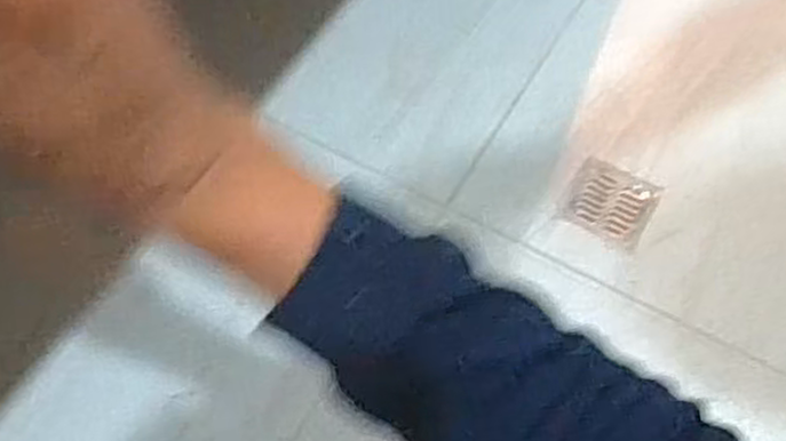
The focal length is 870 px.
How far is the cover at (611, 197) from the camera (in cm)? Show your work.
Edge pixels: (571, 184), (649, 221)
Physical span ≈ 11.2 cm
Apparent span = √((649 - 571)² + (221 - 184)²) = 86 px
Distance from the camera = focal length × physical span / apparent span = 870 × 11.2 / 86 = 113.3 cm
